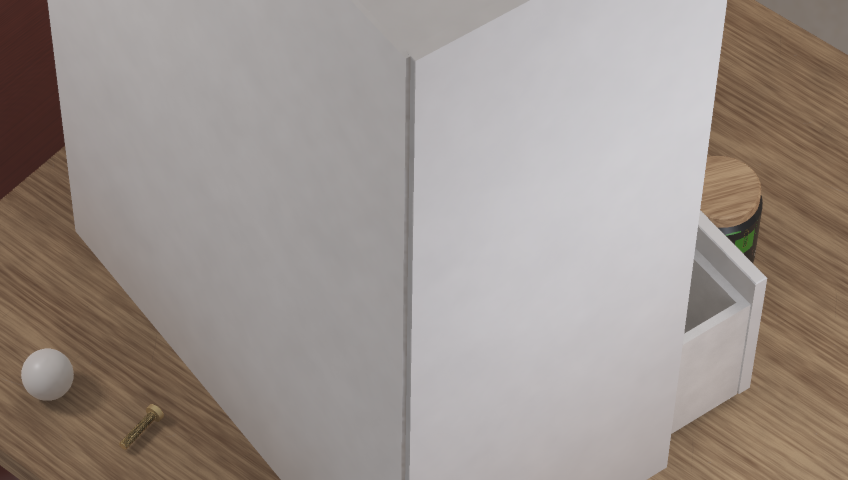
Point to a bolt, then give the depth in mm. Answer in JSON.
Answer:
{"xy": [142, 425], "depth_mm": 2562}

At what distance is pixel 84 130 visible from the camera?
2.55m

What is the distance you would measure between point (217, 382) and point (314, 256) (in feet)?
1.17

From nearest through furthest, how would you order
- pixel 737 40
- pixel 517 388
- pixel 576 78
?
1. pixel 576 78
2. pixel 517 388
3. pixel 737 40

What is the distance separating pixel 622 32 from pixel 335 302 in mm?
322

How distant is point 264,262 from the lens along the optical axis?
2.33m

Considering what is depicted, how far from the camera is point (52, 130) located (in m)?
3.10

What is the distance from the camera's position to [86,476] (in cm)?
254.4

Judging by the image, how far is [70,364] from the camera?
2.58m

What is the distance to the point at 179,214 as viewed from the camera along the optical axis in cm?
244.5

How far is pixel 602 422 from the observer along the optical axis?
2.43 m

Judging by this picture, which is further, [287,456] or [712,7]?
[287,456]

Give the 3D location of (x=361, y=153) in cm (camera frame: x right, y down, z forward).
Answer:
(-4.1, -5.7, 207.1)

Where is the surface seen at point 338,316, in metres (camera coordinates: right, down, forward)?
(-0.061, 0.055, 2.253)

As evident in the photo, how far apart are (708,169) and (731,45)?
24.7 cm

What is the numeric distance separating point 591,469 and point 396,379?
0.31 meters

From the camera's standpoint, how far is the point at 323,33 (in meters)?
2.03

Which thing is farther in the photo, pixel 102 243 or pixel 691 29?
pixel 102 243
